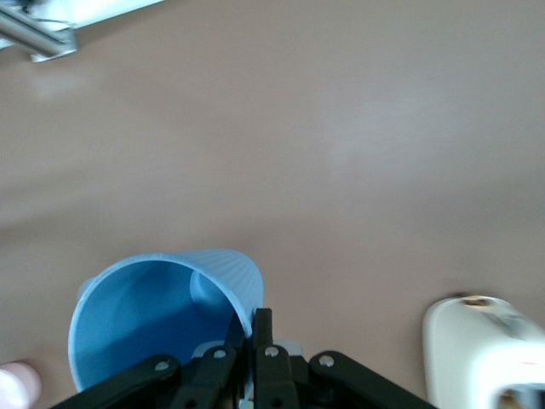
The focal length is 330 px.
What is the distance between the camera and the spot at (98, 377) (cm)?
That's 15.3 cm.
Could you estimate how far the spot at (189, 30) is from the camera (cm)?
About 56.9 cm from the camera.
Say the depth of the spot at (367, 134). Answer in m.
Its depth is about 0.550 m.
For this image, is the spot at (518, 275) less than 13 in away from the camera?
No.
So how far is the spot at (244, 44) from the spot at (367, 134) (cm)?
Around 25.8 cm, point to point.
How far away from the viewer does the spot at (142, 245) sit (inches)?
Around 24.5 in.
